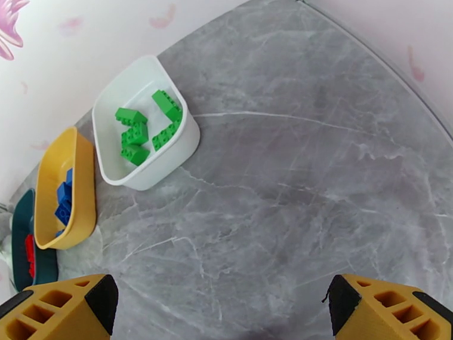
1. How far must you still advance to be level with the yellow tray at (79, 159)? Report lengths in metres. Roughly is fine. Answer in a sentence.
Ignoring sideways offset, the yellow tray at (79, 159) is ahead of the fingertips along the approach axis by 0.32 metres.
2. Which direction and how far sideways to align the fingertips with the yellow tray at (79, 159)? Report lengths in metres. Roughly is fine. Answer in a sentence.
The lateral move that lines the hand up with the yellow tray at (79, 159) is 0.26 metres to the left.
